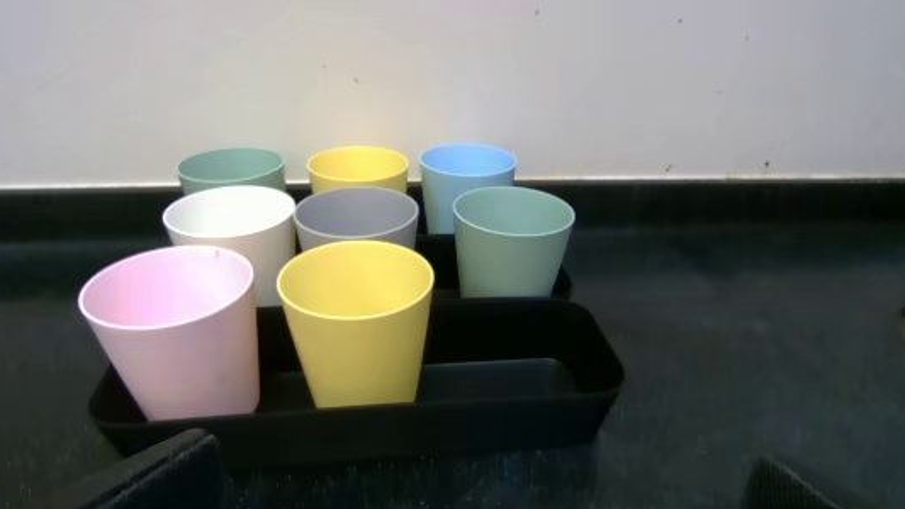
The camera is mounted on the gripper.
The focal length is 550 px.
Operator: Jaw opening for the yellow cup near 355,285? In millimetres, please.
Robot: 63 millimetres
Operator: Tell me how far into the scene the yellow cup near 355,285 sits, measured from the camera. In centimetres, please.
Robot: 29.6 centimetres
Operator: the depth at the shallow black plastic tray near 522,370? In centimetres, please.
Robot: 34.4 centimetres
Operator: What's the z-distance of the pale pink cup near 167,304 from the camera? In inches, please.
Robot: 11.0 inches
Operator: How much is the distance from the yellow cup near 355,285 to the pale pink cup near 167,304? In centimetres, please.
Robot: 9.5 centimetres
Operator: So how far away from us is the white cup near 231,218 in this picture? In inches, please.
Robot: 13.9 inches
